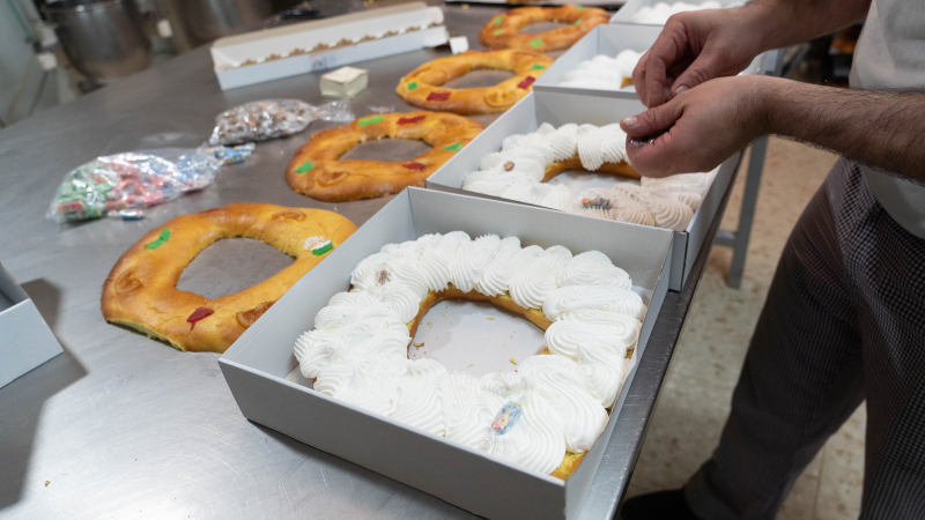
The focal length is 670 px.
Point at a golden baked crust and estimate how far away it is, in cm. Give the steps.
Position in the image: (191, 236)
Edges: (103, 314), (348, 220)
Span in the image = sqrt((348 - 103)^2 + (314 - 220)^2) = 262 px
Real span ≈ 25.5 cm
Depth = focal length * real span / span in the image = 670 * 25.5 / 262 = 65.2 cm
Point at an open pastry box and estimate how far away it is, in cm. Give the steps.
Position in the image: (579, 182)
Edges: (489, 126), (716, 212)
Span in the image = sqrt((716 - 489)^2 + (212 - 126)^2) = 243 px
Real span ≈ 28.1 cm
Depth = focal length * real span / span in the image = 670 * 28.1 / 243 = 77.5 cm
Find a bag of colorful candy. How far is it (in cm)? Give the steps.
Position in the image: (138, 180)
Edges: (50, 206), (251, 150)
Span in the image = sqrt((251 - 50)^2 + (206 - 150)^2) = 209 px
Real span ≈ 24.7 cm
Depth = focal length * real span / span in the image = 670 * 24.7 / 209 = 79.2 cm
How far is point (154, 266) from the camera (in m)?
0.665
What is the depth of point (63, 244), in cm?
73.1
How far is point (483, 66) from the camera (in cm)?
105.8
